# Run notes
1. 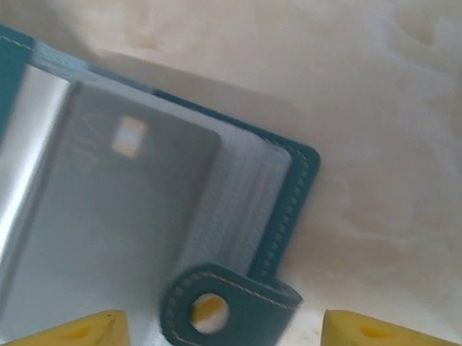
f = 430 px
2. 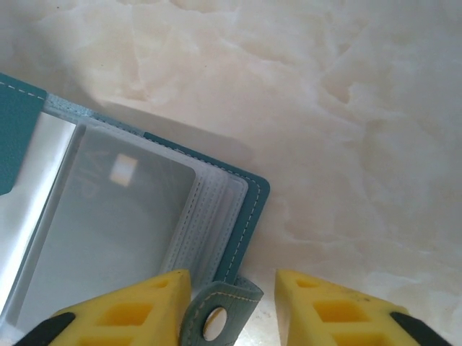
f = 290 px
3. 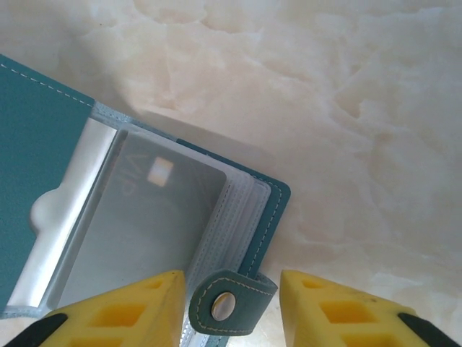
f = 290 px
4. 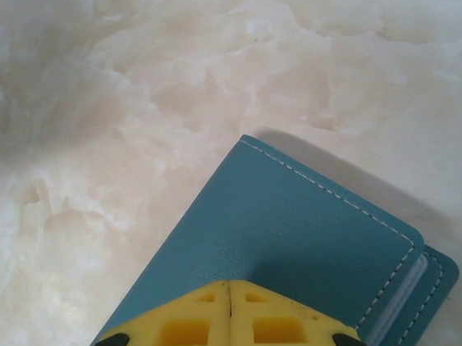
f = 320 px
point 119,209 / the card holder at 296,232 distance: 8.2cm.
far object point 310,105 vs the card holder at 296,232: Point 310,105.
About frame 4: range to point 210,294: 8.2cm.
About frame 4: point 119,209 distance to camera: 14.4cm.
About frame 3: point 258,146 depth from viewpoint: 13.4cm.
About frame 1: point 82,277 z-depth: 13.4cm.
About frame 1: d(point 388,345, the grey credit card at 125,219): 8.5cm.
